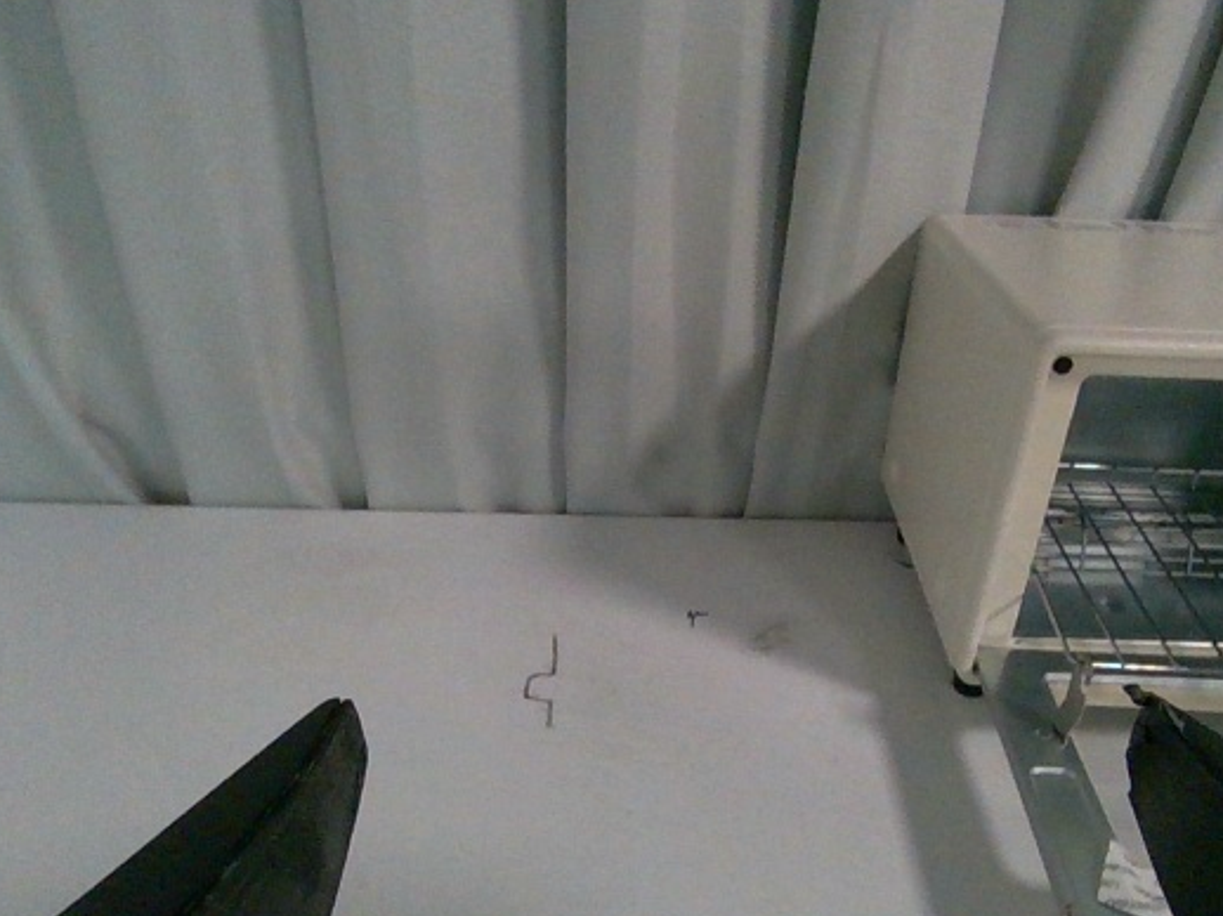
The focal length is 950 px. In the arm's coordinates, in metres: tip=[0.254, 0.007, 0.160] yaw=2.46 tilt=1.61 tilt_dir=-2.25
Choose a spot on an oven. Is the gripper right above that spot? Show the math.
Oven: at (1021, 402)
Spot straight below the gripper: below the picture
Offset right in the picture ≈ 0.152 m
Offset up in the picture ≈ 0.283 m
Picture right, in the arm's axes = (cos(yaw), sin(yaw)) = (cos(2.46), sin(2.46)) = (-0.777, 0.630)
Picture up, in the arm's axes = (-sin(yaw), cos(yaw)) = (-0.630, -0.777)
Move = offset right × picture right + offset up × picture up = 0.152 × (-0.777, 0.630) + 0.283 × (-0.630, -0.777) = (-0.296, -0.124) m
Target = tip + move = (0.254, 0.007) + (-0.296, -0.124) = (-0.042, -0.117) m
Distance to move = √((-0.296)² + (-0.124)²) = 0.321 m
Lined up (within 0.02 m)? 0.321 ≥ 0.02, so no
